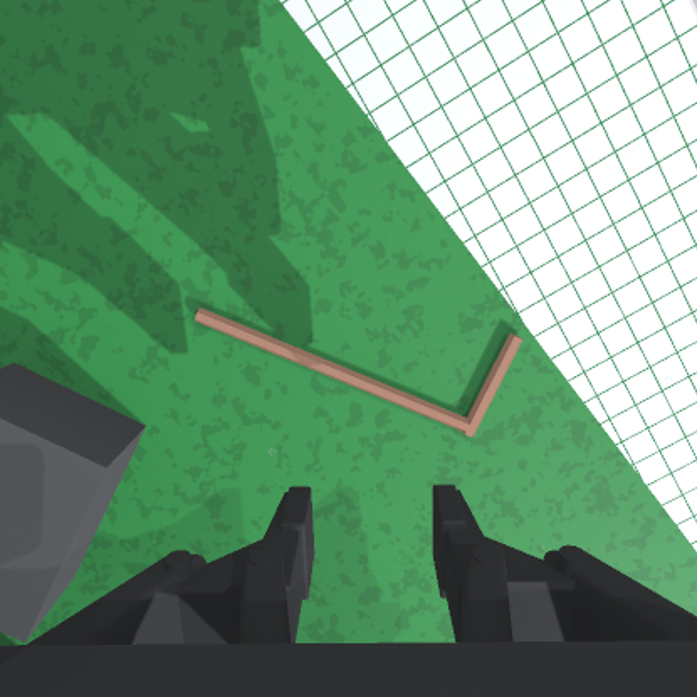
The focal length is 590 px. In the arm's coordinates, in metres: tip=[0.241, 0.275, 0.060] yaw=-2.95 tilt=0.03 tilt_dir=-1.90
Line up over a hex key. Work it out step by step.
Hex key: at (370, 383)
Going straight down, the gripper lands at: (369, 454)
Gap right in the image ≈ 0.000 m
Gap up in the image ≈ 0.022 m
Image right, in the arm's axes = (cos(yaw), sin(yaw)) = (cos(-2.95), sin(-2.95)) = (-0.982, -0.190)
Image up, in the arm's axes = (-sin(yaw), cos(yaw)) = (0.190, -0.982)
Move = gap right × image right + gap up × image up = 0.000 × (-0.982, -0.190) + 0.022 × (0.190, -0.982) = (0.004, -0.022) m
New position = tip + move = (0.241, 0.275) + (0.004, -0.022) = (0.245, 0.253) m
Distance to move = √(0.004² + (-0.022)²) = 0.022 m
Lined up already (within 0.02 m)? 0.022 ≥ 0.02, so no
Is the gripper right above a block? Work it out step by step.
Block: at (9, 497)
Going straight down, the gripper lands at: (369, 454)
Gap right in the image ≈ -0.088 m
Gap up in the image ≈ 0.003 m
Image right, in the arm's axes = (cos(yaw), sin(yaw)) = (cos(-2.95), sin(-2.95)) = (-0.982, -0.190)
Image up, in the arm's axes = (-sin(yaw), cos(yaw)) = (0.190, -0.982)
Move = gap right × image right + gap up × image up = -0.088 × (-0.982, -0.190) + 0.003 × (0.190, -0.982) = (0.087, 0.014) m
New position = tip + move = (0.241, 0.275) + (0.087, 0.014) = (0.328, 0.289) m
Distance to move = √(0.087² + 0.014²) = 0.088 m
Lined up (within 0.02 m)? 0.088 ≥ 0.02, so no
